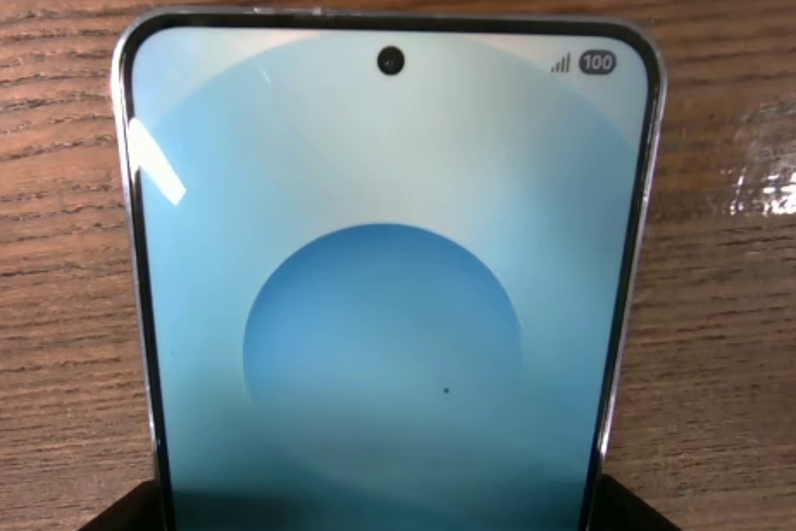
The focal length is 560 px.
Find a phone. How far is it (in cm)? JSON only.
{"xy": [386, 164], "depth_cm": 7.2}
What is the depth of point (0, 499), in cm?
9.9
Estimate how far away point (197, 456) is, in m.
0.083
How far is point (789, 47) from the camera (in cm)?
8.0
